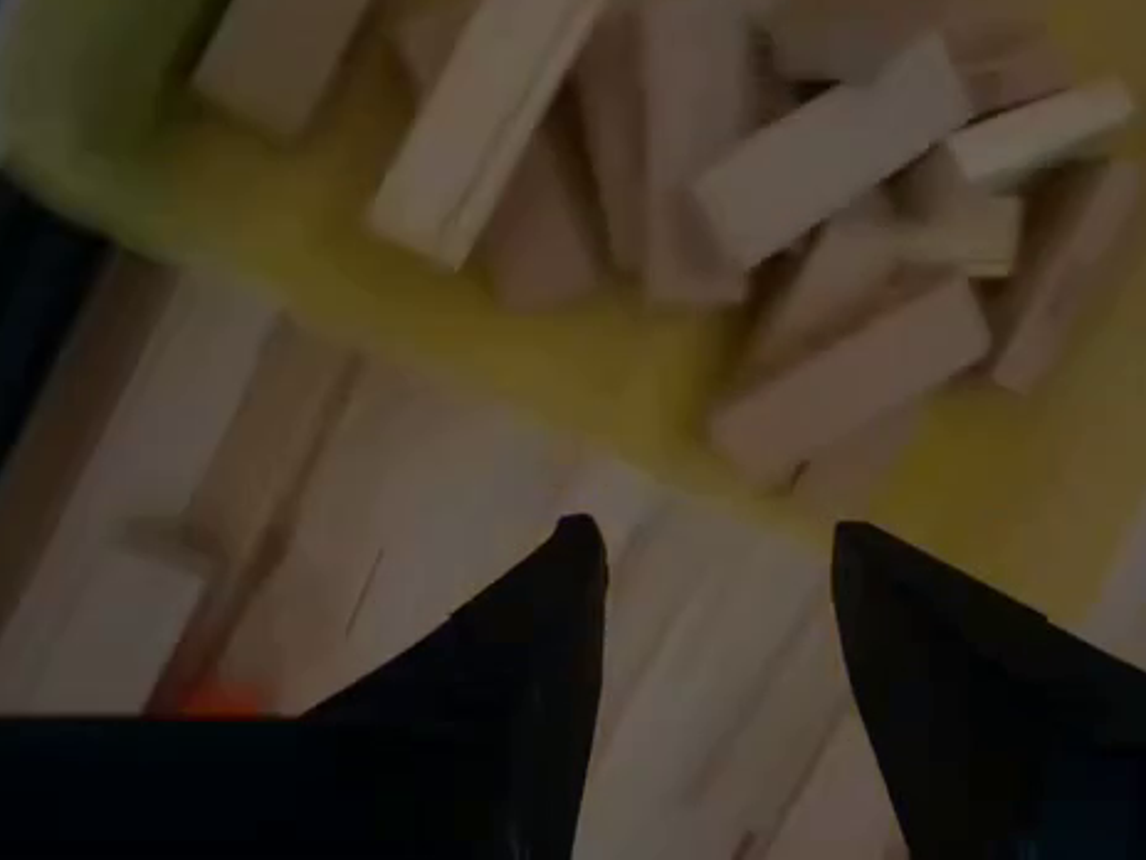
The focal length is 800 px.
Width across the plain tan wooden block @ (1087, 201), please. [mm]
21 mm
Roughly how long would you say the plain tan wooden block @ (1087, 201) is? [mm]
72 mm
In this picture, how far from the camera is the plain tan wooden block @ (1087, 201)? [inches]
9.1 in
